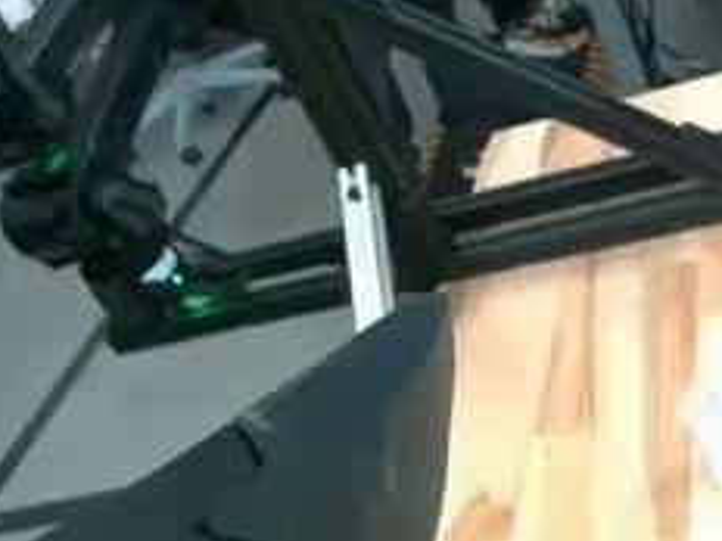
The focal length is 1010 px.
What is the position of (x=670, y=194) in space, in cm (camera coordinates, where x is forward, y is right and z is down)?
(62.0, 19.5, -4.7)

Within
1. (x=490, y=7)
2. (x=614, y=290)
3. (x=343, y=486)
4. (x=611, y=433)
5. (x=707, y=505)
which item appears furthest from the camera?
(x=490, y=7)

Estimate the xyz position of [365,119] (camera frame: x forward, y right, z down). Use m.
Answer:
(0.624, 0.004, -0.092)

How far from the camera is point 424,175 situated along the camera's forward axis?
0.67 metres

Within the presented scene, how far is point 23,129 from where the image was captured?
724 mm

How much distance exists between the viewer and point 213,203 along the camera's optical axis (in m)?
3.06

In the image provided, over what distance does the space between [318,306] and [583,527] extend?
315 mm

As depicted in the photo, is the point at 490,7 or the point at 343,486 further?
the point at 490,7

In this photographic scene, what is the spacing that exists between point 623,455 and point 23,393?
2.34 meters

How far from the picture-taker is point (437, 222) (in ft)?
2.22

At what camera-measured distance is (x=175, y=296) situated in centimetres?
81.3

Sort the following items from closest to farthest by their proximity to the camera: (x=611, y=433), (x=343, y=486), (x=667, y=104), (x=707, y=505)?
1. (x=343, y=486)
2. (x=707, y=505)
3. (x=611, y=433)
4. (x=667, y=104)

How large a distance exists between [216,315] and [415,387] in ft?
2.34

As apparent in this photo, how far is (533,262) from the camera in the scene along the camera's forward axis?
66.4 cm

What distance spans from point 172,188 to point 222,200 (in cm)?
33.4

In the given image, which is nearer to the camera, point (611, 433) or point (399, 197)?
point (611, 433)

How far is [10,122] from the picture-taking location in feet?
2.35

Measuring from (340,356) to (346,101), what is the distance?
0.54m

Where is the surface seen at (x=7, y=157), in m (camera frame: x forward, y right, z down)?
(0.729, -0.229, -0.078)

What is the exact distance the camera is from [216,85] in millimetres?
3561

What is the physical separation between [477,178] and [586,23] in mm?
1125

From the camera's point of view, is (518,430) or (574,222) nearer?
(518,430)

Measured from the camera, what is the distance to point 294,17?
0.59 m
